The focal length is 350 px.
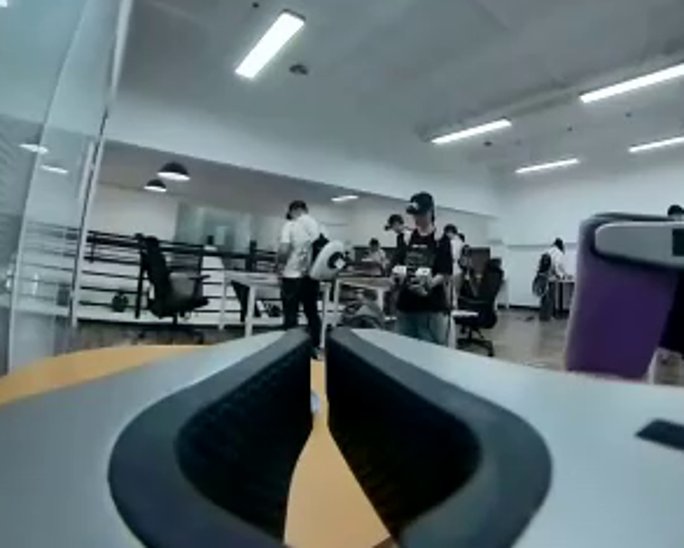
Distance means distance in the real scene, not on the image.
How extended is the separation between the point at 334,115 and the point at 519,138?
139.12 inches

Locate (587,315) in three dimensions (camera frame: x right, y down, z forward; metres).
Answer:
(0.185, 0.042, 0.254)

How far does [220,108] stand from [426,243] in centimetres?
330.0

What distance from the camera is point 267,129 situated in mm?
4545

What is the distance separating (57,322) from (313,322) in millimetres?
2322

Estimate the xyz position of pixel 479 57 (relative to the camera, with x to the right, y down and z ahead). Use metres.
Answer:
(1.866, -2.671, 3.827)

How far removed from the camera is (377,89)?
4.784 meters

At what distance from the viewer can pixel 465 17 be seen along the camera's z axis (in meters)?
3.090

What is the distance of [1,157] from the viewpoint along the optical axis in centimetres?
53.7

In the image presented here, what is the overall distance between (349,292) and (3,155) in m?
5.988

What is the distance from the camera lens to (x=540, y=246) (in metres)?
5.996

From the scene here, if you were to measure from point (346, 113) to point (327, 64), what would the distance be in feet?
4.055

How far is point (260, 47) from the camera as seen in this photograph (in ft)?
8.432

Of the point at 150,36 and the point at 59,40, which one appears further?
the point at 150,36

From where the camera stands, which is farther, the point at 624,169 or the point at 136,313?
the point at 624,169

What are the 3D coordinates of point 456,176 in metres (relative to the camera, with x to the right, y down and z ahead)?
(2.364, -1.898, 6.890)

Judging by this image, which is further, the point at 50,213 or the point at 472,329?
the point at 472,329

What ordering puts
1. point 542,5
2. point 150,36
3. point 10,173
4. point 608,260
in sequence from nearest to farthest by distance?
1. point 608,260
2. point 10,173
3. point 542,5
4. point 150,36

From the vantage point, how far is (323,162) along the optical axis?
518.9cm

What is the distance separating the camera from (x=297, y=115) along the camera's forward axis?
15.707ft

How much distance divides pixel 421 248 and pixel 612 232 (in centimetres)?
234.6

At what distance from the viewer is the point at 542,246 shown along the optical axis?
19.609 feet

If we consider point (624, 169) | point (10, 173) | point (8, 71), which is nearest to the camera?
point (8, 71)
